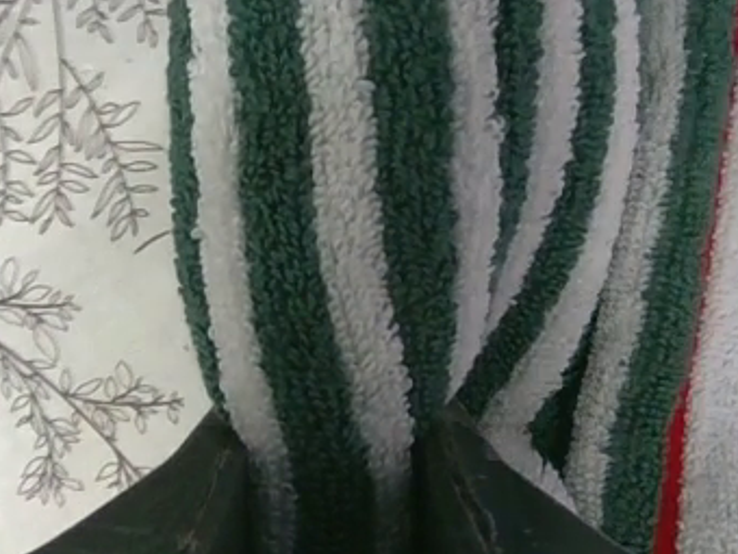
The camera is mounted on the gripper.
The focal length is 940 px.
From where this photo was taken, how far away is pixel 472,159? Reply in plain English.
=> Roughly 11.0 centimetres.
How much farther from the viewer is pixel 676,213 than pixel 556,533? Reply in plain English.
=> It's 5.9 centimetres farther away.
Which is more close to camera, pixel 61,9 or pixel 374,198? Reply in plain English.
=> Closer: pixel 374,198
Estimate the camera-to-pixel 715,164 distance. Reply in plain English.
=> Maybe 14.7 centimetres.
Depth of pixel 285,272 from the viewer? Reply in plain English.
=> About 10.9 centimetres.
